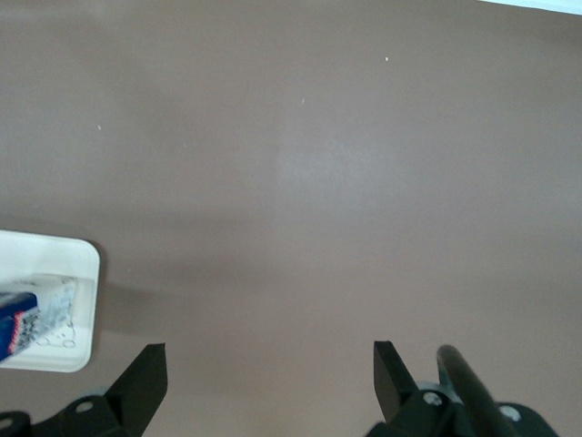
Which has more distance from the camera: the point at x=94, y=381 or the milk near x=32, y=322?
point at x=94, y=381
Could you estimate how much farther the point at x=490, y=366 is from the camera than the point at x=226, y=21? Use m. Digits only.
0.100
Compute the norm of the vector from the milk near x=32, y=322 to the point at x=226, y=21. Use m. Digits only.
0.512
